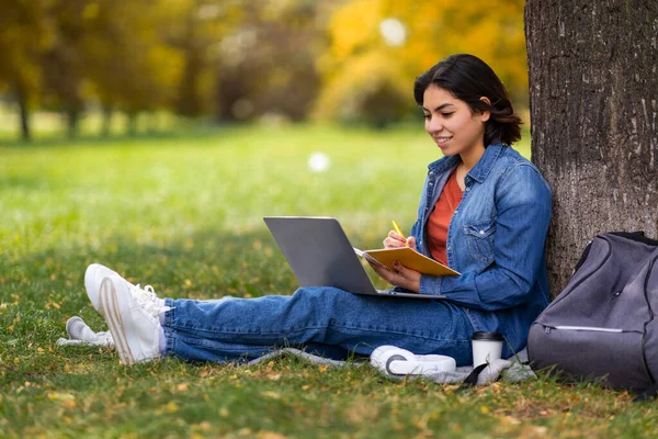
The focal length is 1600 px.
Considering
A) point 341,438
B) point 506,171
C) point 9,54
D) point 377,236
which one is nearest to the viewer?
point 341,438

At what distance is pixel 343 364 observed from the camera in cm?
696

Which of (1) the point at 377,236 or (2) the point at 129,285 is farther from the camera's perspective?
(1) the point at 377,236

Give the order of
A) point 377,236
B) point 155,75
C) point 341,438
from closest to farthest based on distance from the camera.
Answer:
point 341,438, point 377,236, point 155,75

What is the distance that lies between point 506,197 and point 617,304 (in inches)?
29.5

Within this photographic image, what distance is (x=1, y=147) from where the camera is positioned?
42.5 meters

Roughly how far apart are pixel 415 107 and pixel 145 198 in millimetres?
44164

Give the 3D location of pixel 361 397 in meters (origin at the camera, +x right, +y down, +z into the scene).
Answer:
(0.12, 0.65, 5.86)

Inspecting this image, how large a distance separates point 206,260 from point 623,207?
5574 millimetres

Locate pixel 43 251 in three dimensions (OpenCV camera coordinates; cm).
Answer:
(-231, 26, 1292)

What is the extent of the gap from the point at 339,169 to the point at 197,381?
24778mm

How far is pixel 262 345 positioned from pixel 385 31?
103 ft

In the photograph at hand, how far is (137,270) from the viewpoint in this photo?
11.6m

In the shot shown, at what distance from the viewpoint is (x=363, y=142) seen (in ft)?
164

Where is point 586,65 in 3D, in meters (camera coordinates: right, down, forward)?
(1.19, -0.71, 7.40)

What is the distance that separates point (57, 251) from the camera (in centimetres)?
1300

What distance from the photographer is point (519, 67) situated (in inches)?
1000

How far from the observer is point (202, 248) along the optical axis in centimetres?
1357

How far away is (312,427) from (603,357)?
160 centimetres

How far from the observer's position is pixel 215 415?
529cm

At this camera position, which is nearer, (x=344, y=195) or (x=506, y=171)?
(x=506, y=171)

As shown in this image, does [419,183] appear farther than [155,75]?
No

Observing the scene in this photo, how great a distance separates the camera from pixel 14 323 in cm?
840
